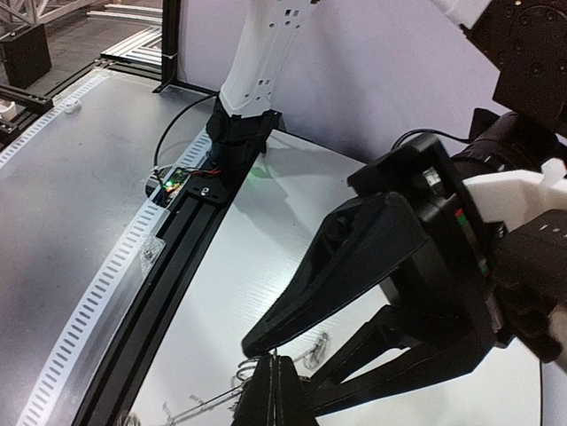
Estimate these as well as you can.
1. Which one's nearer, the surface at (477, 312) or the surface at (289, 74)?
the surface at (477, 312)
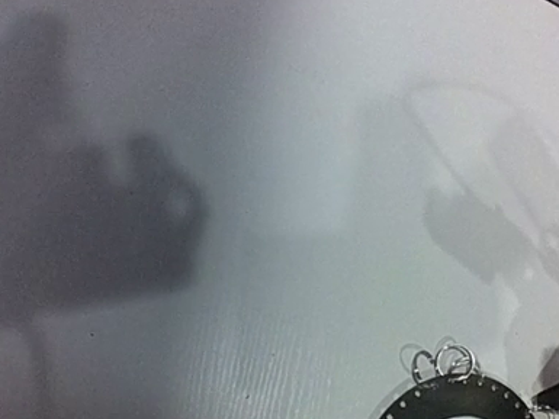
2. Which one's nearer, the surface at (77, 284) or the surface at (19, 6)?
the surface at (77, 284)
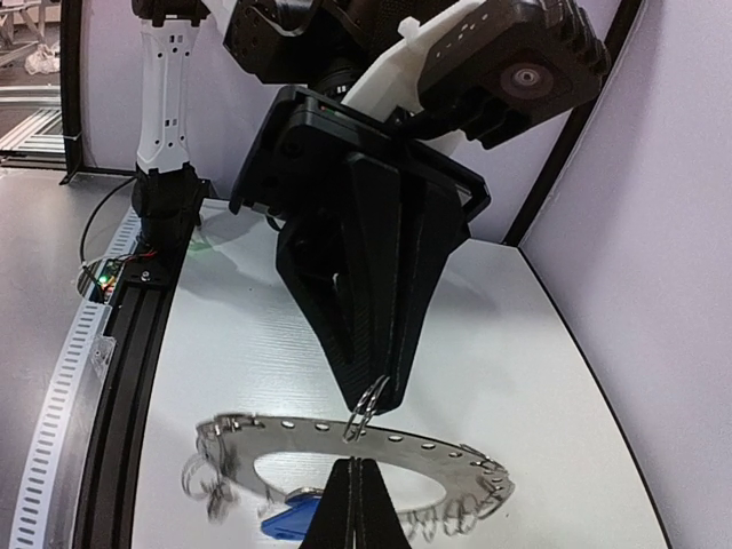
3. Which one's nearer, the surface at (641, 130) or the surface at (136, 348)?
the surface at (136, 348)
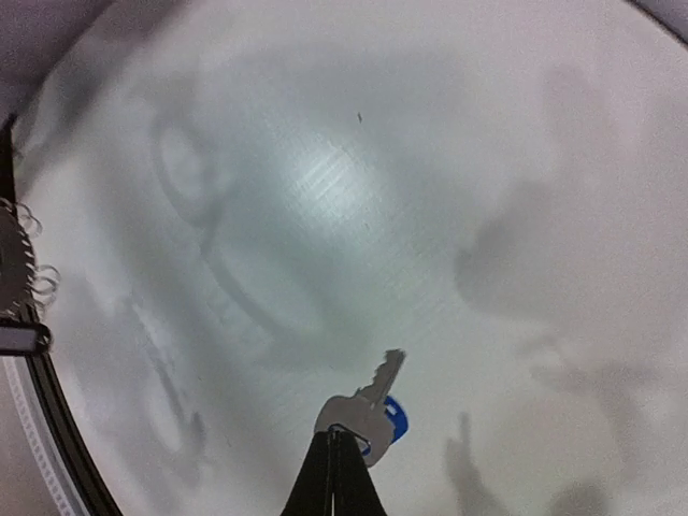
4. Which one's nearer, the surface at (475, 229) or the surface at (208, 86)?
the surface at (475, 229)
